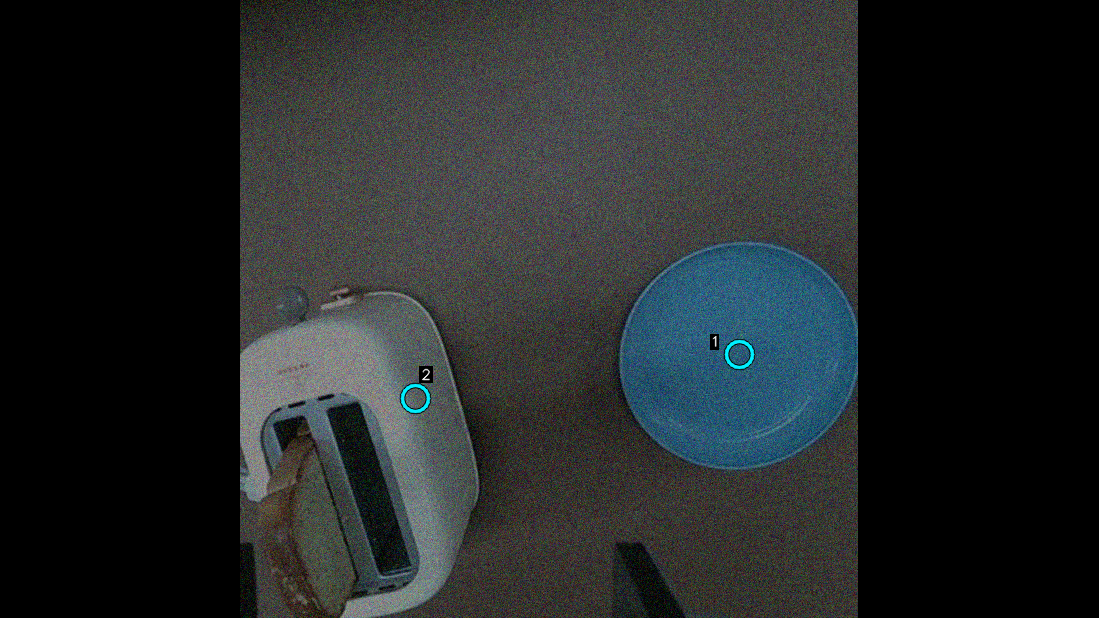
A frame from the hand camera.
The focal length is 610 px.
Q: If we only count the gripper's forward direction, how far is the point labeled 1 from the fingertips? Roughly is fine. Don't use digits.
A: Thirty-seven centimetres
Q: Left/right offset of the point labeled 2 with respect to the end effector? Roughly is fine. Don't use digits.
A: Left three centimetres
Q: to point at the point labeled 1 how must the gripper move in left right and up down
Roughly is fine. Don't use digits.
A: Right twenty-four centimetres / up one centimetre
